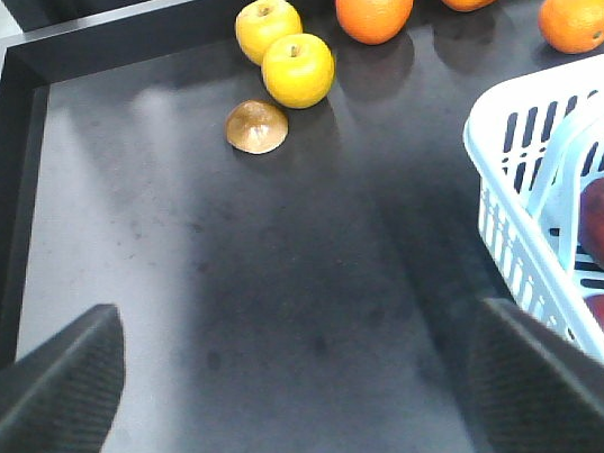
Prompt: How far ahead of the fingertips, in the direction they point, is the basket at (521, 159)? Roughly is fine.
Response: approx. 35 centimetres

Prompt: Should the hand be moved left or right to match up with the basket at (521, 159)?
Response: right

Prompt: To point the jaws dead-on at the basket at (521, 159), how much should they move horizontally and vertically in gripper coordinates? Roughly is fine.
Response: right: 19 centimetres / down: 7 centimetres

